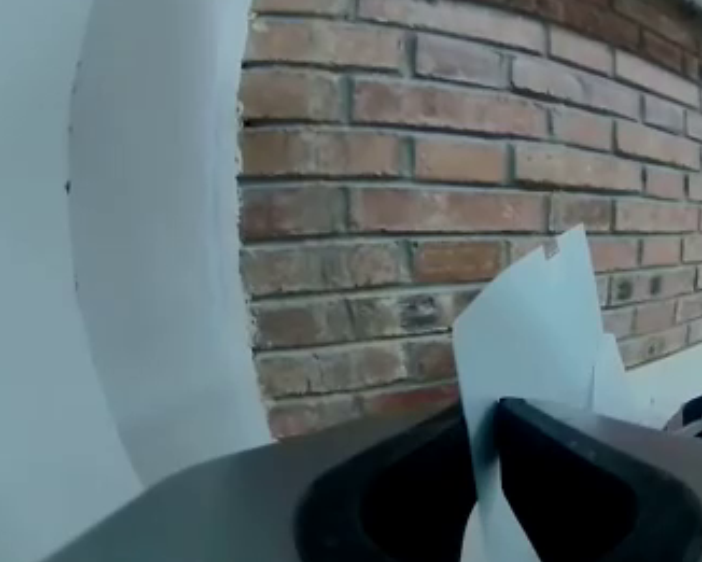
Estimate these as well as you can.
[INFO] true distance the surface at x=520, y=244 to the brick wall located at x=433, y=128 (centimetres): 17.4
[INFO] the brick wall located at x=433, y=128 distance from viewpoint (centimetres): 32.2
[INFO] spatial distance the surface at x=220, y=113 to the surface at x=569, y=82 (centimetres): 41.0
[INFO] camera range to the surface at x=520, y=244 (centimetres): 35.2
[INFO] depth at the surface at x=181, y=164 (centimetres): 27.8
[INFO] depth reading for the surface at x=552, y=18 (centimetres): 28.2
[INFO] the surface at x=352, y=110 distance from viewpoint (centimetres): 32.0
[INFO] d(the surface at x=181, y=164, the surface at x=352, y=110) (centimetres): 16.8
